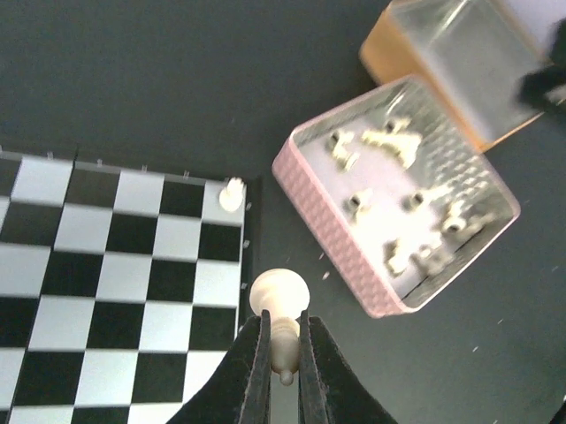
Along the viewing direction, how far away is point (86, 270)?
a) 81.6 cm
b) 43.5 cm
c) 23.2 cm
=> c) 23.2 cm
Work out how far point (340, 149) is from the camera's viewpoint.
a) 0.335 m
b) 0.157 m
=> a) 0.335 m
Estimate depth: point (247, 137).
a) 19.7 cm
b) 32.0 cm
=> b) 32.0 cm
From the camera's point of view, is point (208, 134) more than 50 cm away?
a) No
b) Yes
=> a) No
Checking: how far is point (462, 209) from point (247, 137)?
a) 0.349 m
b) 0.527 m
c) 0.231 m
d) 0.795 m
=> c) 0.231 m
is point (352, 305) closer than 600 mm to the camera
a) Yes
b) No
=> a) Yes
